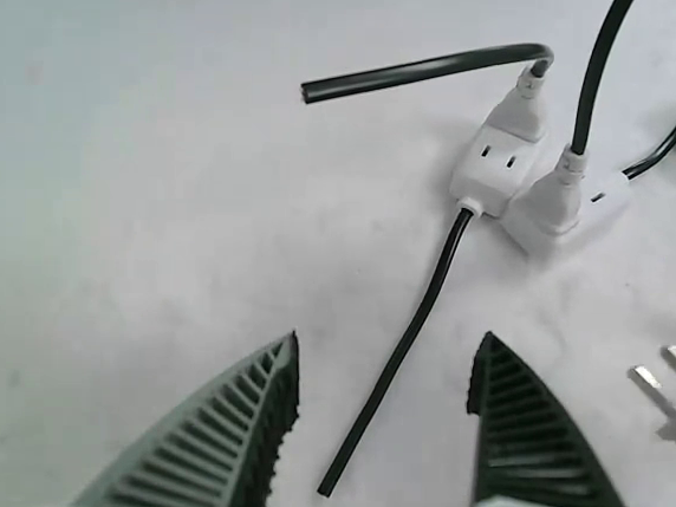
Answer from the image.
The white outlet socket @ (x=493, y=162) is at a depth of 0.249 m.
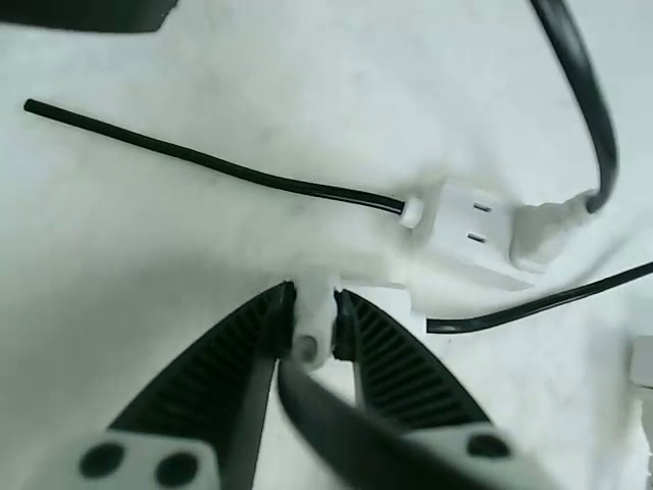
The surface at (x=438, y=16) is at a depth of 0.193 m.
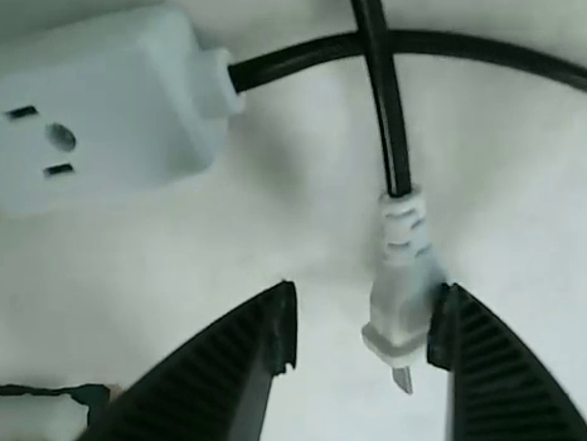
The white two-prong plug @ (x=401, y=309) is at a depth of 0.132 m.
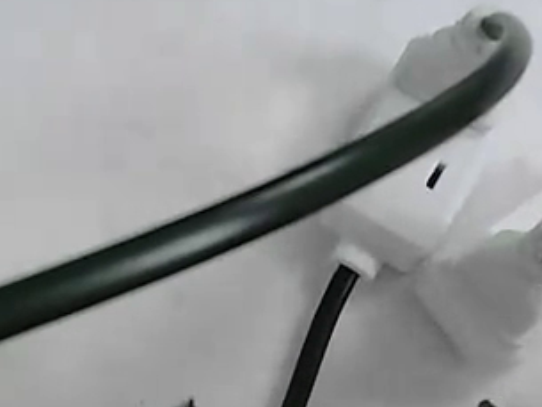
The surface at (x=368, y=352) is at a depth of 0.197 m.
